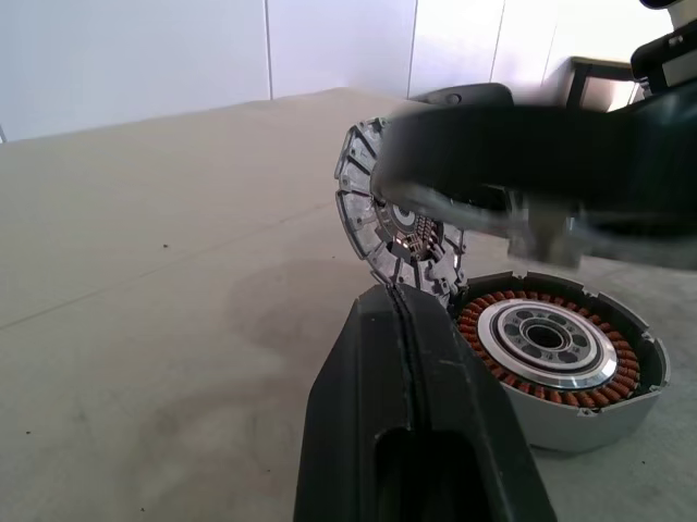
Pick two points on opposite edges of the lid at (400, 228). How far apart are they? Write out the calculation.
Actual size ~ 8.4 cm
Edges: (343, 145), (449, 300)
Apparent size = sqrt((449 - 343)**2 + (300 - 145)**2) = 188 px
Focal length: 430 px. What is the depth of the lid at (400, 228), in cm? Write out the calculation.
Depth = focal length * actual size / apparent size = 430 * 8.4 / 188 = 19.2 cm
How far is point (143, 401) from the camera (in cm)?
18.1
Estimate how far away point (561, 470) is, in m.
0.16
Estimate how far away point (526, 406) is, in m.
0.15
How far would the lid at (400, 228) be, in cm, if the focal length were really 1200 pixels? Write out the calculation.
Depth = focal length * actual size / apparent size = 1200 * 8.4 / 188 = 53.6 cm
